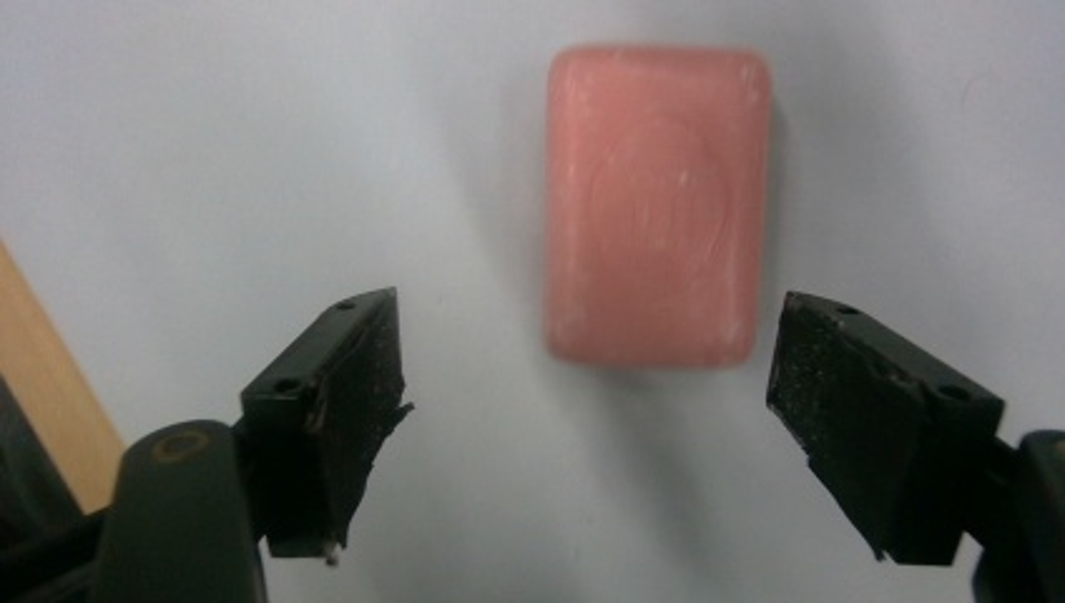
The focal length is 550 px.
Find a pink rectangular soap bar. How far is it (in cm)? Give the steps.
Position in the image: (656, 109)
Edges: (651, 366), (661, 50)
Size in the image = √((661 − 651)² + (366 − 50)²) = 316 px
Physical size ≈ 7.5 cm
Depth = focal length × physical size / size in the image = 550 × 7.5 / 316 = 13.1 cm
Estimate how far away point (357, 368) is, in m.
0.08
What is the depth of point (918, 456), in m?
0.07
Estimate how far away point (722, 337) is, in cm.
13.2
